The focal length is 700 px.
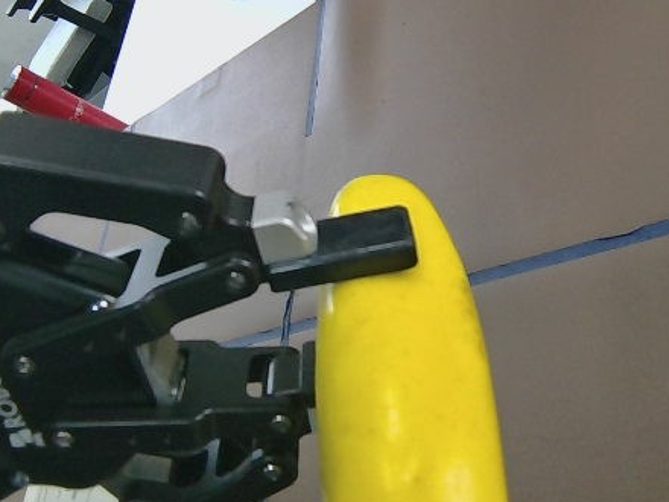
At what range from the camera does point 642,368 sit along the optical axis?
1.258 feet

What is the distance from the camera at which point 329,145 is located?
671 mm

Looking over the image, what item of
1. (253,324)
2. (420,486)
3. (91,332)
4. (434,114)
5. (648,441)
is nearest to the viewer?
(420,486)

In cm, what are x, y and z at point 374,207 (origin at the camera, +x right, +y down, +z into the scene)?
(1.1, -1.2, 18.8)

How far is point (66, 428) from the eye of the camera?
0.651 feet

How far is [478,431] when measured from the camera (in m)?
0.15

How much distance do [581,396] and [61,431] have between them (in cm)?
29.9

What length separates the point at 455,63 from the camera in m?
0.59

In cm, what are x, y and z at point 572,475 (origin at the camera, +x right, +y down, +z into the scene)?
(13.1, 12.3, 39.1)

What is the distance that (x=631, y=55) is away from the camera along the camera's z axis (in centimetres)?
46.3

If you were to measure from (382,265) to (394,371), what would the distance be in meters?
0.03

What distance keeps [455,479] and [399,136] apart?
1.599ft

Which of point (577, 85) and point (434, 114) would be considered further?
point (434, 114)

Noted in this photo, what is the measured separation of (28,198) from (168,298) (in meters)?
0.04

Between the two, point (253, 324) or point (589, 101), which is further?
point (253, 324)

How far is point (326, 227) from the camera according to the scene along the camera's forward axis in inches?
7.15

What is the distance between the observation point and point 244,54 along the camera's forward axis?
34.57 inches

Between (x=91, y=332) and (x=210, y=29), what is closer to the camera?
(x=91, y=332)

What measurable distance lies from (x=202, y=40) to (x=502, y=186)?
882 millimetres

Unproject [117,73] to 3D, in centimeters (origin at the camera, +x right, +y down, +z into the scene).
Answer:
(-45.8, -37.5, 148.4)

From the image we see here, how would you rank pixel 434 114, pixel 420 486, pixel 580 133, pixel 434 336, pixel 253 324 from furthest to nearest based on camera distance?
pixel 253 324 > pixel 434 114 > pixel 580 133 > pixel 434 336 > pixel 420 486

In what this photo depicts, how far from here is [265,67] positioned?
82.5 centimetres

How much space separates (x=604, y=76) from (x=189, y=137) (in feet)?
1.85
